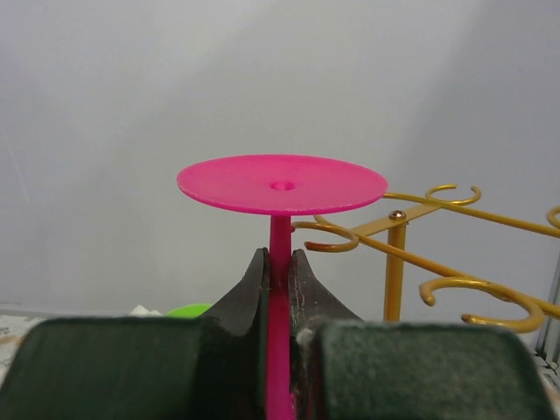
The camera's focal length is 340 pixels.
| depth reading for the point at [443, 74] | 510 millimeters |
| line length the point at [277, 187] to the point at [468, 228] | 547 millimeters |
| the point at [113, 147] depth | 598 millimeters |
